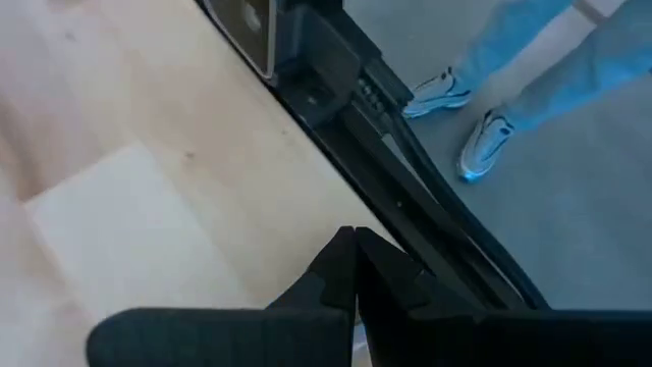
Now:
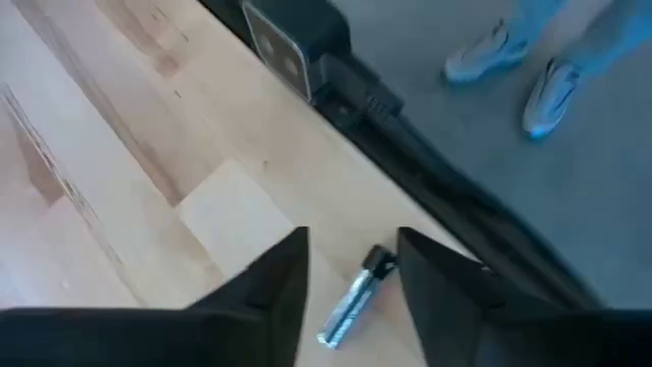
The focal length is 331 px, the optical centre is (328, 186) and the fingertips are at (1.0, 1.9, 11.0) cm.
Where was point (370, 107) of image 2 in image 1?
[357, 97]
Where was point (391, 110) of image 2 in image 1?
[390, 105]
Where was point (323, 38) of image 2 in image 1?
out of view
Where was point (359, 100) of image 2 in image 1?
[342, 85]
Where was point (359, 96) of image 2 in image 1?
[344, 78]
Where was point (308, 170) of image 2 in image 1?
[248, 175]
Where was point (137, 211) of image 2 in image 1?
out of view
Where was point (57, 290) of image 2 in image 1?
out of view
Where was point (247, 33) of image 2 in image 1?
out of view
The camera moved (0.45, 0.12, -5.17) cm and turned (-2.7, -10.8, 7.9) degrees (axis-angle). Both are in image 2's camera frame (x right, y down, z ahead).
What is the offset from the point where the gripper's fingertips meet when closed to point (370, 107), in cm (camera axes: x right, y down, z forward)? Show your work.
Same point in image 1: (357, 97)
Lens distortion: small
With the camera's turn undone = (357, 97) rotated by (2.7, 10.8, -7.9) degrees = (408, 69)
Parallax in x = 408 - 370 = 38 px
Pixels from centre = 408 - 328 = 80 px
Depth = (focal length * move right - pixels from centre * move ahead) / parallax = (331 * 0.45 - 80 * (-5.17)) / 38 = (148.95 - (-413.6)) / 38 = 562.55 / 38 = 14.8 cm
Right of the camera = (x - centre x) * depth / focal length = (370 - 328) * 14.8 / 331 = 1.9 cm
Down from the camera = (y - centre y) * depth / focal length = (107 - 186) * 14.8 / 331 = -3.5 cm
Offset = (right, down, depth) - fingertips = (1.9, -3.5, 14.8) - (1.0, 1.9, 11.0) = (0.9, -5.4, 3.8) cm
Between the fingers? no
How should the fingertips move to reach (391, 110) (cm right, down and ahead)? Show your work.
Same point in image 1: (390, 105)
Lens distortion: small
With the camera's turn undone = (390, 105) rotated by (2.7, 10.8, -7.9) degrees = (445, 71)
Parallax in x = 445 - 391 = 54 px
Pixels from centre = 445 - 328 = 117 px
Depth = (focal length * move right - pixels from centre * move ahead) / parallax = (331 * 0.45 - 117 * (-5.17)) / 54 = (148.95 - (-604.89)) / 54 = 753.84 / 54 = 14.0 cm
Right of the camera = (x - centre x) * depth / focal length = (391 - 328) * 14.0 / 331 = 2.7 cm
Down from the camera = (y - centre y) * depth / focal length = (110 - 186) * 14.0 / 331 = -3.2 cm
Offset = (right, down, depth) - fingertips = (2.7, -3.2, 14.0) - (1.0, 1.9, 11.0) = (1.7, -5.1, 3.0) cm
Between the fingers? no
